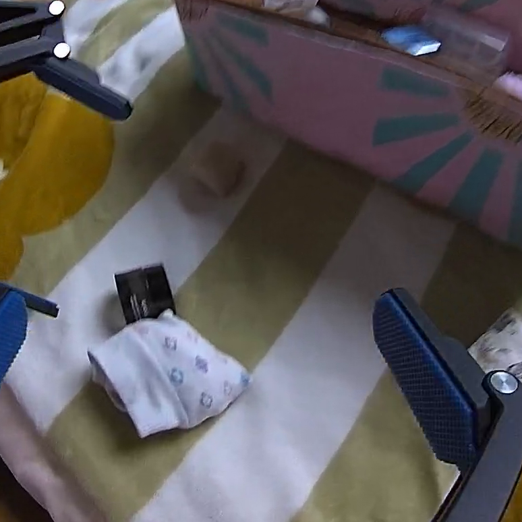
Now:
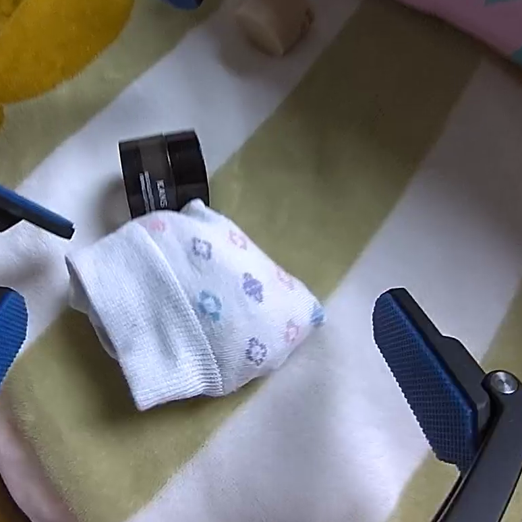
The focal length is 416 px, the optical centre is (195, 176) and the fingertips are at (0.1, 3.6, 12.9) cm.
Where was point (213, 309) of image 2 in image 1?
[179, 377]
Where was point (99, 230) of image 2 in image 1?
[105, 331]
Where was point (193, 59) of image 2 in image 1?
[159, 202]
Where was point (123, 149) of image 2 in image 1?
[118, 279]
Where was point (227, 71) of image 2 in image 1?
[184, 211]
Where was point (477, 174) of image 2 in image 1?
[364, 274]
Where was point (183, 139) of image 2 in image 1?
[155, 271]
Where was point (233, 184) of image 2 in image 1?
[191, 294]
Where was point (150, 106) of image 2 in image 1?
[131, 242]
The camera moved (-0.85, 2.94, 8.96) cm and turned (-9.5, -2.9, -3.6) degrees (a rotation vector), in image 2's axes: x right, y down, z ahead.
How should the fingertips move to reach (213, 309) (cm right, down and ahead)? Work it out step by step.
In image 1: (179, 377)
Lens distortion: too large to triangulate
Depth ~ 11.2 cm
Right of the camera = (x - centre x) * depth / focal length = (213 - 195) * 11.2 / 416 = 0.5 cm
Down from the camera = (y - centre y) * depth / focal length = (309 - 176) * 11.2 / 416 = 3.6 cm
From the fingertips = (right, down, depth) - fingertips = (0.5, 3.6, 11.2) - (0.1, 3.6, 12.9) = (0.4, 0.0, -1.7) cm
Between the fingers? yes
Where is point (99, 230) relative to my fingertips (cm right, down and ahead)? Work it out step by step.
In image 1: (105, 331)
Lens distortion: too large to triangulate
Depth ~ 17.4 cm
Right of the camera ~ -4.1 cm
Down from the camera ~ 2.4 cm
From the fingertips = (right, down, depth) - fingertips = (-4.1, 2.4, 17.4) - (0.1, 3.6, 12.9) = (-4.2, -1.2, 4.5) cm
Between the fingers? no
